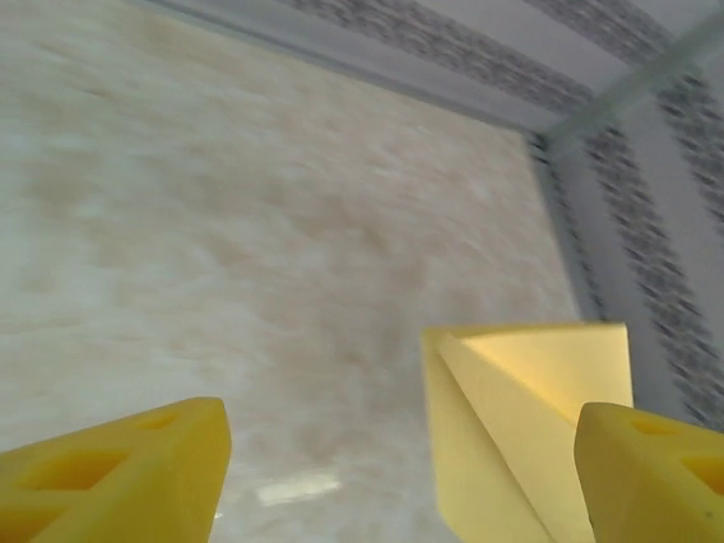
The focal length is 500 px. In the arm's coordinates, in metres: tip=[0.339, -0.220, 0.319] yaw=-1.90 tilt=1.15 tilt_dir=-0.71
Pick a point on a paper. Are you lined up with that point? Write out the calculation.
Paper: at (535, 416)
Spot straight below the gripper: (73, 507)
Gap right in the image ≈ 0.112 m
Gap up in the image ≈ 0.027 m
Image right, in the arm's axes = (cos(yaw), sin(yaw)) = (cos(-1.90), sin(-1.90)) = (-0.323, -0.946)
Image up, in the arm's axes = (-sin(yaw), cos(yaw)) = (0.946, -0.323)
Move = gap right * image right + gap up * image up = 0.112 * (-0.323, -0.946) + 0.027 * (0.946, -0.323) = (-0.011, -0.115) m
New position = tip + move = (0.339, -0.220) + (-0.011, -0.115) = (0.328, -0.335) m
Length of the move = sqrt((-0.011)^2 + (-0.115)^2) = 0.116 m
Lined up (within 0.02 m)? 0.116 >= 0.02, so no
